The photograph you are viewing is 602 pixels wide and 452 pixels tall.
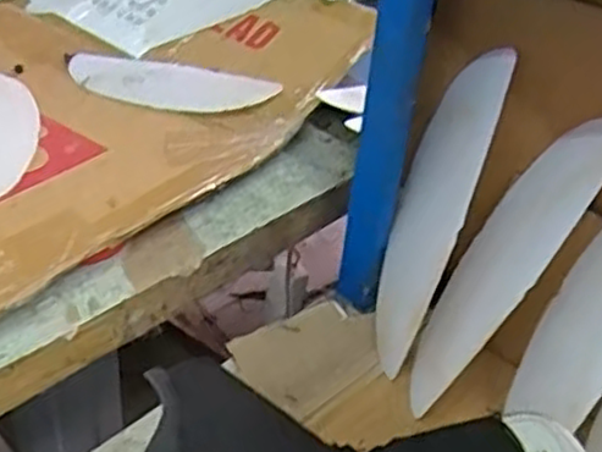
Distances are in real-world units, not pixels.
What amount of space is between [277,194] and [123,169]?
116 mm

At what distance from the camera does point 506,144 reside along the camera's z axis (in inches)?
21.98

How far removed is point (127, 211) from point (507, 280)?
26.0 cm

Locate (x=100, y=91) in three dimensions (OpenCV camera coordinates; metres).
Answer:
(-0.169, -0.114, 0.717)

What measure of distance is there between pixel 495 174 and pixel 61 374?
31.3 cm

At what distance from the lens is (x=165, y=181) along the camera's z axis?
617mm

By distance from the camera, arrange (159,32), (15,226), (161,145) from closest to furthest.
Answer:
(15,226)
(161,145)
(159,32)

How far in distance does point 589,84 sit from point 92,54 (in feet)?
1.469

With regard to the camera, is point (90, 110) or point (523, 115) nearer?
point (523, 115)

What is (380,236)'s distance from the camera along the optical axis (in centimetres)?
60.8

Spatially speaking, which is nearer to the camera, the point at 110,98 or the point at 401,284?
the point at 401,284

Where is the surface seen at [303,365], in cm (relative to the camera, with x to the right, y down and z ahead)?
(0.2, 9.6, 58.4)

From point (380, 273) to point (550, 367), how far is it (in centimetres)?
14.6

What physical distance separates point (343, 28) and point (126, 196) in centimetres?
27.8

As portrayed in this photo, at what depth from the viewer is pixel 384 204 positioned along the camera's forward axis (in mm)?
594

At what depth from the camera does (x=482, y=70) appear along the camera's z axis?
526mm

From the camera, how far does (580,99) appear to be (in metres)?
0.516

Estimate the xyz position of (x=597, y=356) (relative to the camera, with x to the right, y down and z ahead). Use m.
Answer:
(0.175, 0.077, 0.495)

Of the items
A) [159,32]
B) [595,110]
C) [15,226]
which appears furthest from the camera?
[159,32]

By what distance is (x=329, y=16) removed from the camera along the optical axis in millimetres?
770

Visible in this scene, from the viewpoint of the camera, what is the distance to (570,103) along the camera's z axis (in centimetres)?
52.0

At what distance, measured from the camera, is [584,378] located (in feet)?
1.636

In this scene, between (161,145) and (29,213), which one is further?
(161,145)
